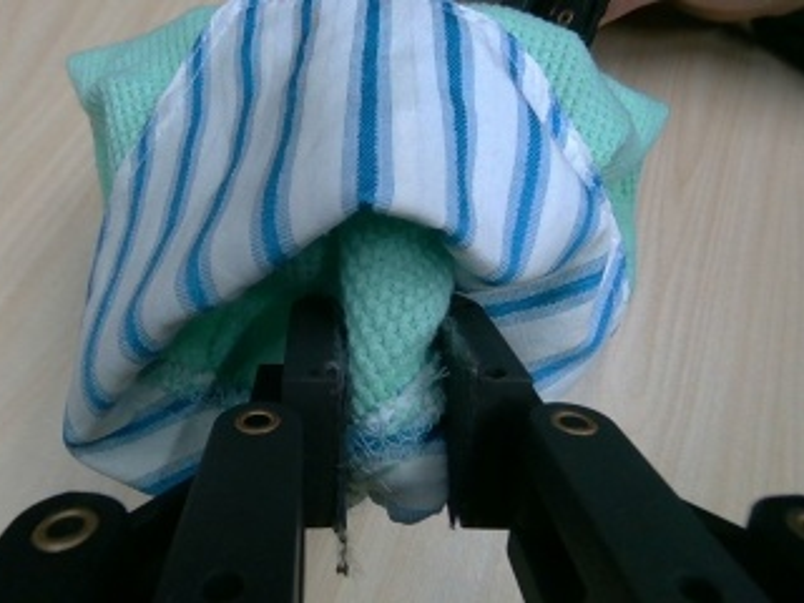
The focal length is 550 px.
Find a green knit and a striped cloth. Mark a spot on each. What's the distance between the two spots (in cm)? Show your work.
Green knit: pixel (390, 340), depth ≈ 8.8 cm
Striped cloth: pixel (368, 139), depth ≈ 7.4 cm
Offset across the image ≈ 2.9 cm
Depth offset = 8.8 − 7.4 = 1.4 cm
Distance = √(offset across the image² + depth offset²) = √(2.9² + 1.4²) = 3.2 cm
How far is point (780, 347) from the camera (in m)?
0.217
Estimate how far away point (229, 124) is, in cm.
8.9
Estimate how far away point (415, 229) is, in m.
0.089
